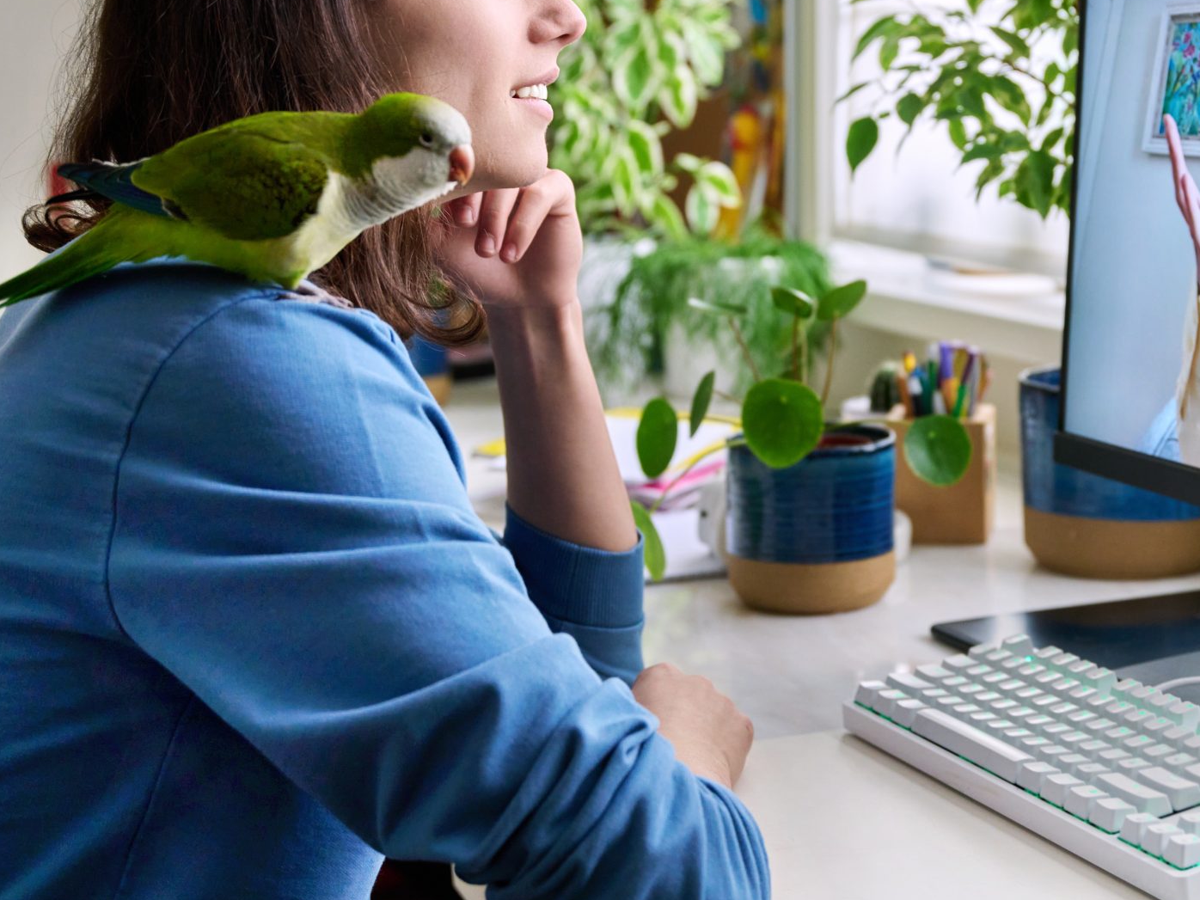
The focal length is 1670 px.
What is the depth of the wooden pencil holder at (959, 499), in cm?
149.9
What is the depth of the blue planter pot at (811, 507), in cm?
130.0
